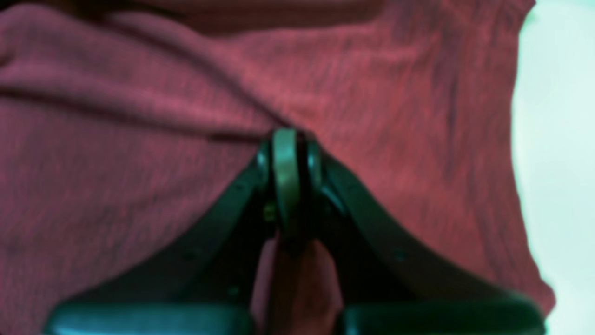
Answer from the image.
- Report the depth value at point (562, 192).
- It's roughly 0.124 metres from the lens.
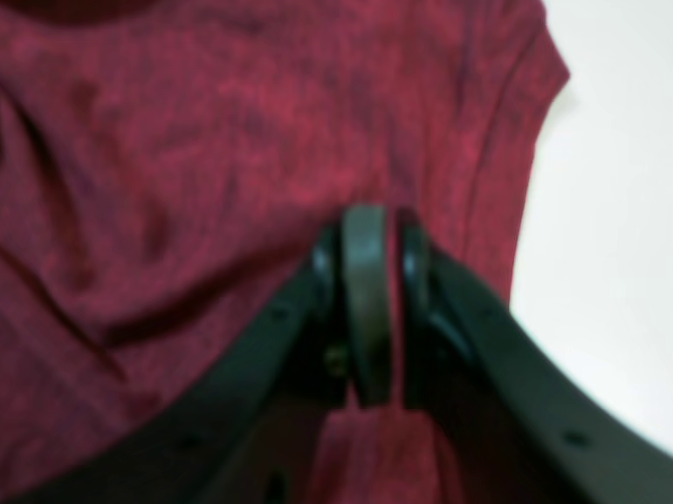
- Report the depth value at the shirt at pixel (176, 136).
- It's roughly 0.135 metres from the lens.
